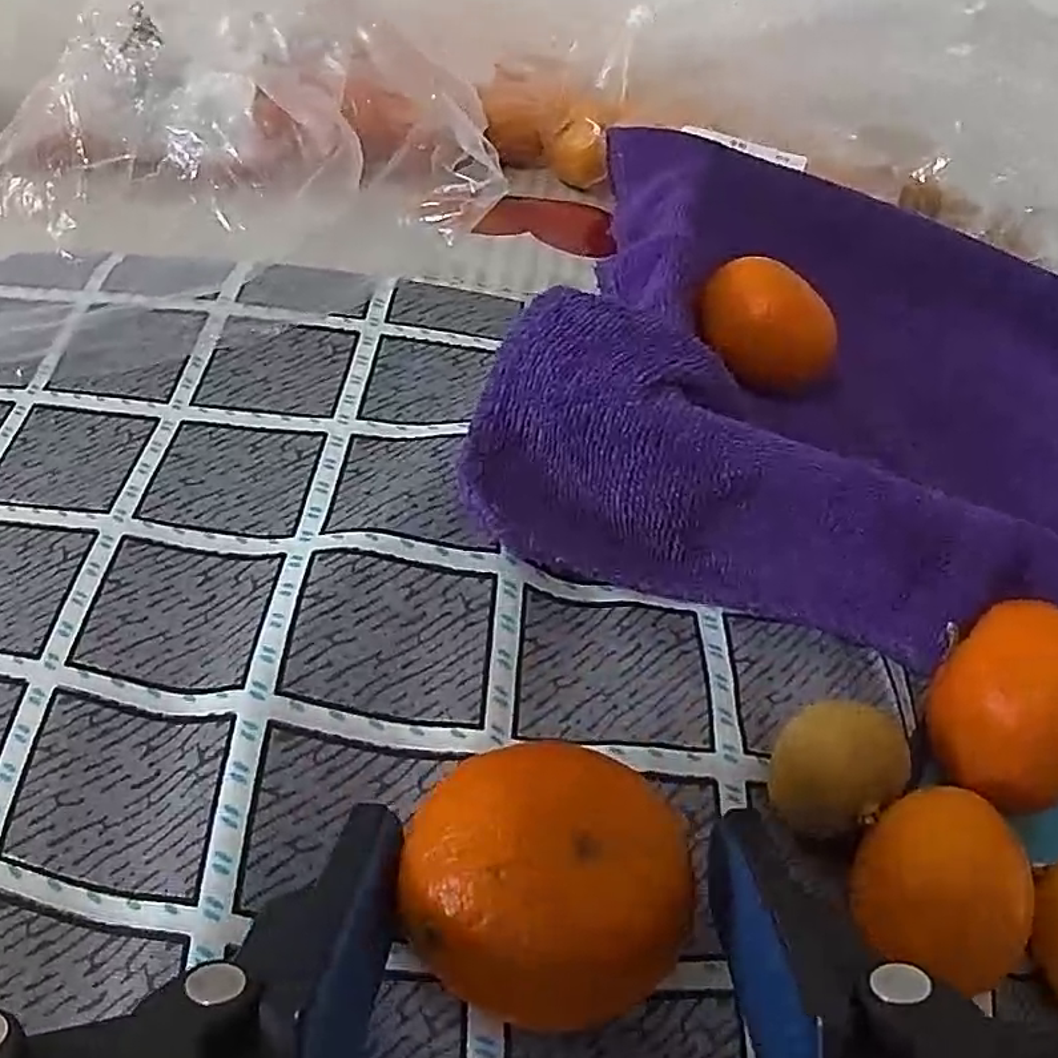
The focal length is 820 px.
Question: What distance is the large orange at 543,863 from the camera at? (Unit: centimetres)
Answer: 9.5 cm.

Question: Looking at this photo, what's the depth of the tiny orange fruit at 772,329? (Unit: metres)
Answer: 0.200 m.

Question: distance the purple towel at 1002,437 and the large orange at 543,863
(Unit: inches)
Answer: 8.9 in.

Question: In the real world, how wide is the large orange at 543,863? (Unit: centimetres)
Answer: 3.8 cm.

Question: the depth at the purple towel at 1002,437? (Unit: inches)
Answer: 9.4 in.

